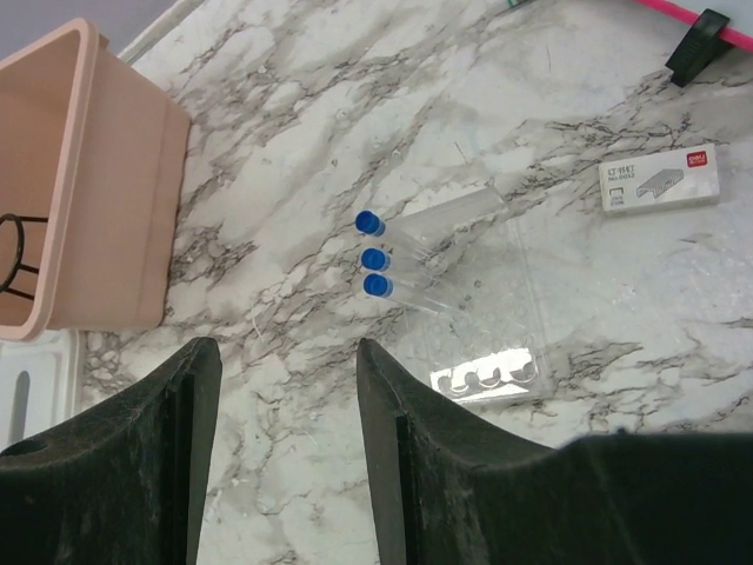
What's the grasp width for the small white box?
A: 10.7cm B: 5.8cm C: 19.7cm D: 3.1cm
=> D: 3.1cm
